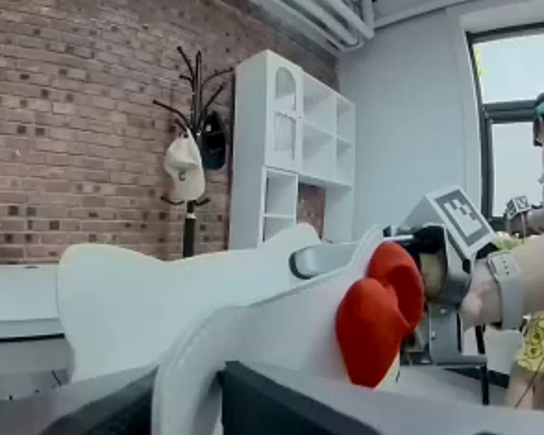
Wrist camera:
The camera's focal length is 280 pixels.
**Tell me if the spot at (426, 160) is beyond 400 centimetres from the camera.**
no

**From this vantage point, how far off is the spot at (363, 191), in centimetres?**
224.3 centimetres

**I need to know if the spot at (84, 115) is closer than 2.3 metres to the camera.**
yes

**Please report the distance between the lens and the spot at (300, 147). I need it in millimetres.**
1651 millimetres

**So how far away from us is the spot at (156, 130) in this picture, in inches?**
52.3 inches

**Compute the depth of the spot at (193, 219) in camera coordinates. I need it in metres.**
1.220 metres

